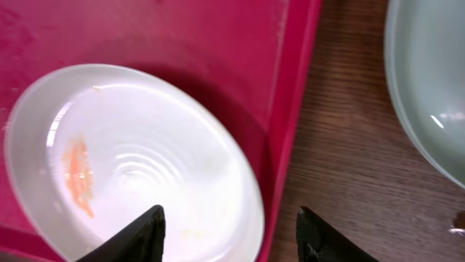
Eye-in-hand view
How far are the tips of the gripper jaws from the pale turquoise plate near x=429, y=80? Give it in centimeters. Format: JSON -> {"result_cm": 11.7}
